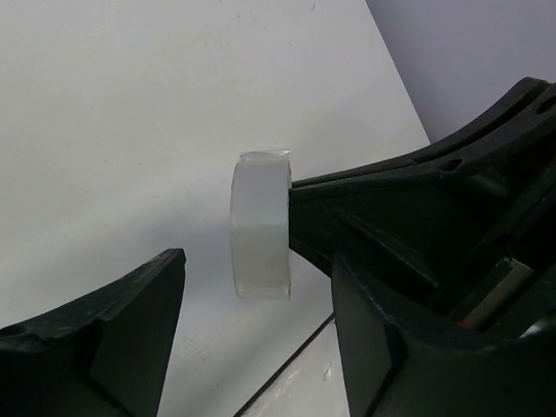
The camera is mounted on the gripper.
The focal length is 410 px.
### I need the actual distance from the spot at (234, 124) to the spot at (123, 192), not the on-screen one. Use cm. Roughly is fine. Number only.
14

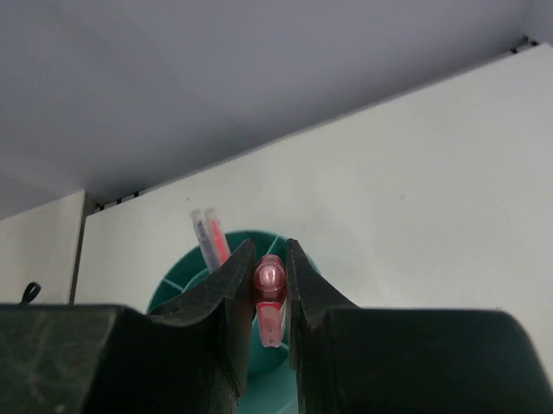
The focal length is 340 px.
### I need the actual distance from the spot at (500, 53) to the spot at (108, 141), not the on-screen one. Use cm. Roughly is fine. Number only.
59

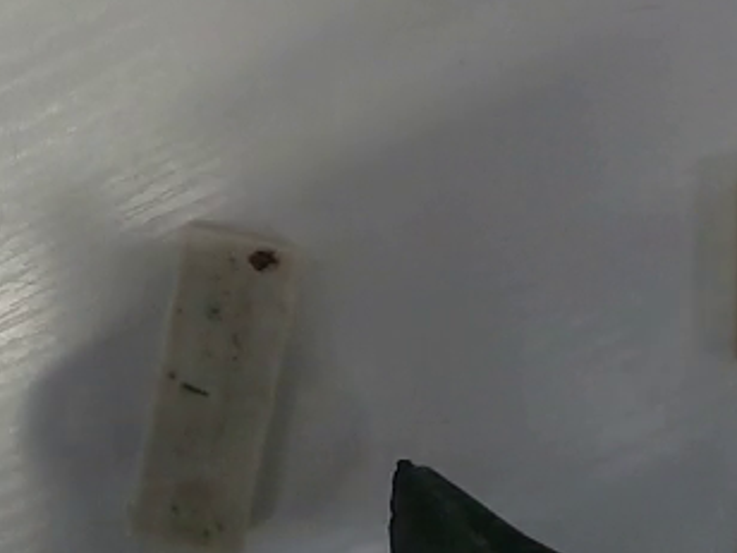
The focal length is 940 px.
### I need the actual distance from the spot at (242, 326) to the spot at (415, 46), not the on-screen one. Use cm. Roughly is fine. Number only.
5

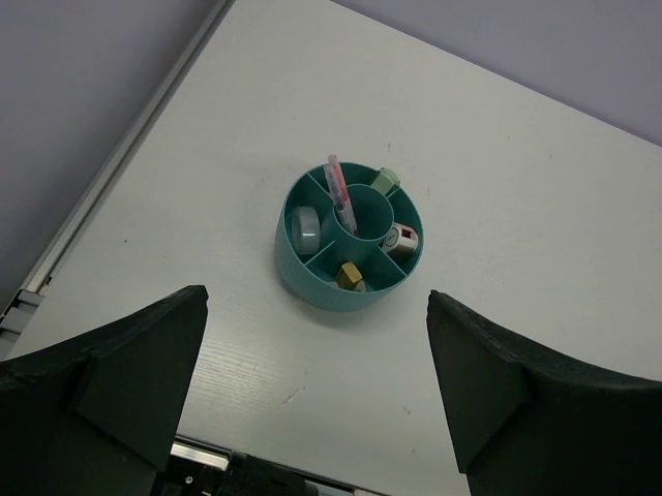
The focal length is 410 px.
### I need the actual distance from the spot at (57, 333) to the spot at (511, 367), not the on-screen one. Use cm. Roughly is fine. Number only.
43

